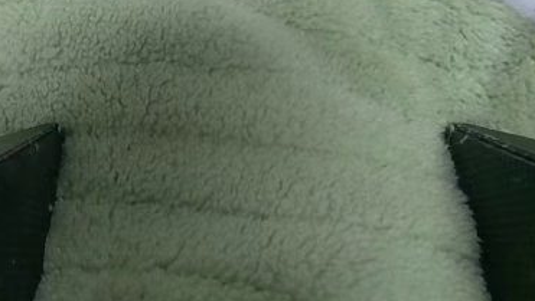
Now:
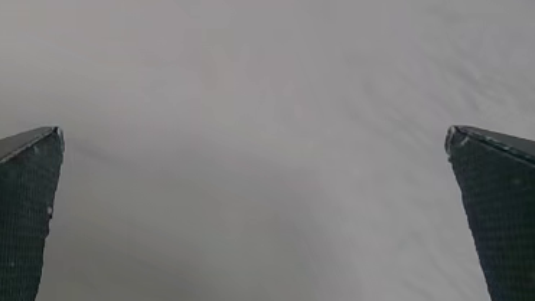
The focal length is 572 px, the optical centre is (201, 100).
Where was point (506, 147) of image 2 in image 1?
on the gripper
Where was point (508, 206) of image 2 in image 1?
on the gripper
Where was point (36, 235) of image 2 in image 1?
on the gripper
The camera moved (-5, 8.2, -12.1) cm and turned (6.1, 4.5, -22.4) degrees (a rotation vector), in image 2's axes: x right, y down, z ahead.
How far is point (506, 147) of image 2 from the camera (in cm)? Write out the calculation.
In image 1: it moves with the camera, so can't triangulate
Estimated depth ≈ 8.6 cm
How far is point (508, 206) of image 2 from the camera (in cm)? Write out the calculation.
In image 1: it moves with the camera, so can't triangulate
Estimated depth ≈ 8.3 cm
